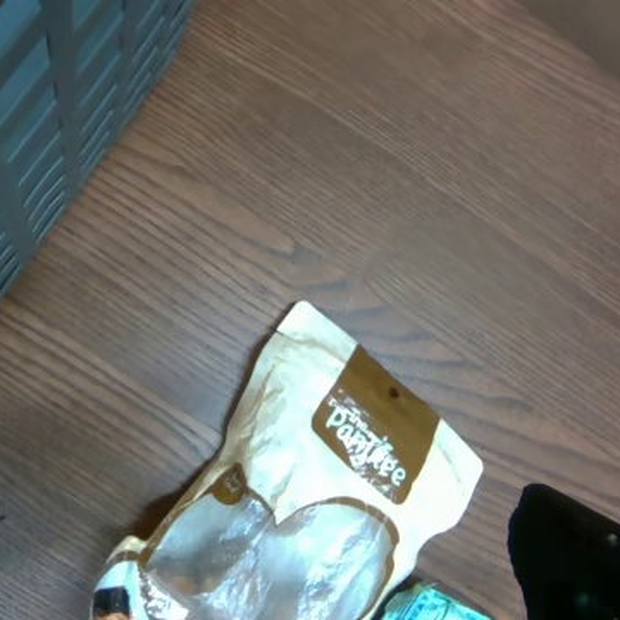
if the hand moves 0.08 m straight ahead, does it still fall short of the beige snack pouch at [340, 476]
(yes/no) yes
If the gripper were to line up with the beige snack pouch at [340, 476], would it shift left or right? right
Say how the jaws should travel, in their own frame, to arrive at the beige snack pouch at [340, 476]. right 0.053 m, then down 0.136 m, then forward 0.156 m
